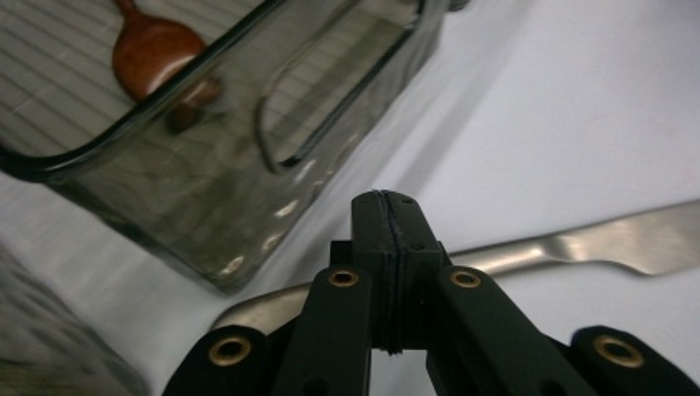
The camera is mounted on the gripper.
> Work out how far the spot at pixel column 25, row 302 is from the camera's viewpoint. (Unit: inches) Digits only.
4.6
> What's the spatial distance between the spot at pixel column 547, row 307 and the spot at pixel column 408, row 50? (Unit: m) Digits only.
0.103
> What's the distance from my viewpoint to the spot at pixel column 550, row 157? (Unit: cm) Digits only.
13.9
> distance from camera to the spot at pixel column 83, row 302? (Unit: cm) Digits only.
11.8
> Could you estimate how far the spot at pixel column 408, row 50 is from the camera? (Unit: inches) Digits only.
5.4
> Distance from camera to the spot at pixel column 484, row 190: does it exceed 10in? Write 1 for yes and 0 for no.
0
